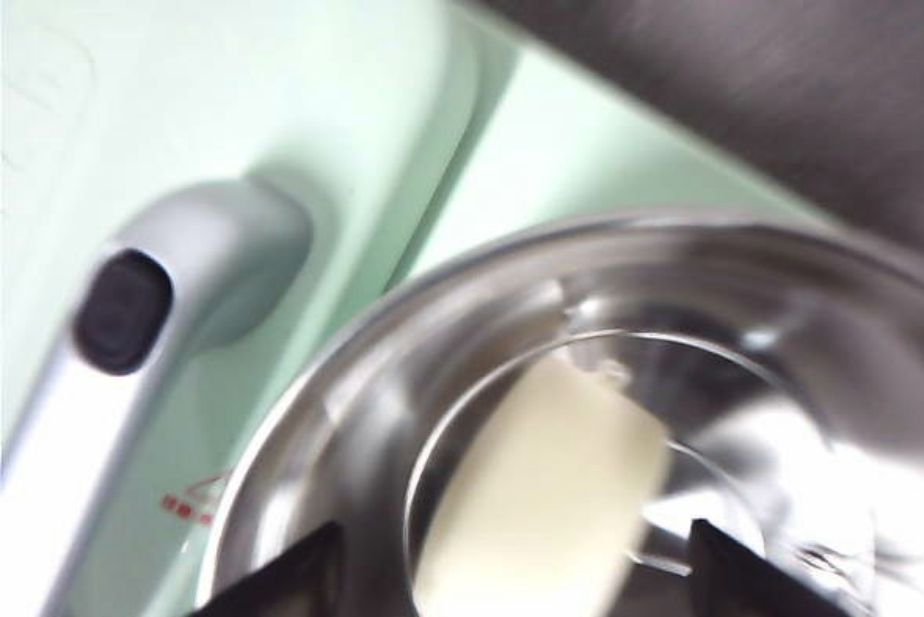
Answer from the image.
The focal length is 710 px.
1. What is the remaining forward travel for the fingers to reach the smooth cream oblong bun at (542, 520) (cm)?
0.8 cm.
